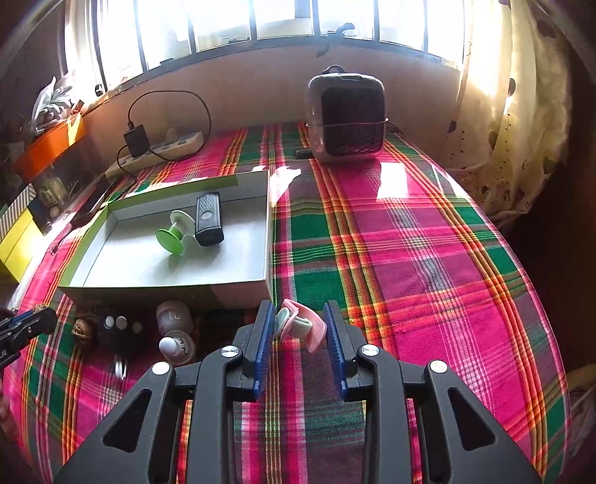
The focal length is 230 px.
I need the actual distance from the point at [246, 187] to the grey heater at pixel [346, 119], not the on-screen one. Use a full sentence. The distance of the point at [246, 187] from the grey heater at pixel [346, 119] is about 16.0 cm.
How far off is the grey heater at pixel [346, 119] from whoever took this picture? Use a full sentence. Along the camera's viewing axis, the grey heater at pixel [346, 119] is 26.3 cm out.
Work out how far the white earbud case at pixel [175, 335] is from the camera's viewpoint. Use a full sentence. Looking through the camera, the white earbud case at pixel [175, 335] is about 13.5 cm away.
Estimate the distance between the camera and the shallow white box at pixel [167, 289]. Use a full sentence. The distance from the camera to the shallow white box at pixel [167, 289] comes out to 14.3 cm.
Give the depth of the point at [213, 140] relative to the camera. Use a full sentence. The camera sees the point at [213, 140] at a depth of 44.6 cm.
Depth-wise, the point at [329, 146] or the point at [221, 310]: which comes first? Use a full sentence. Looking at the point at [329, 146] and the point at [221, 310], what sits nearer the lens is the point at [221, 310].
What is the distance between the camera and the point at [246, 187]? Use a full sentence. The camera is separated from the point at [246, 187] by 25.1 cm.
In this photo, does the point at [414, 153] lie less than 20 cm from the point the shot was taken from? No
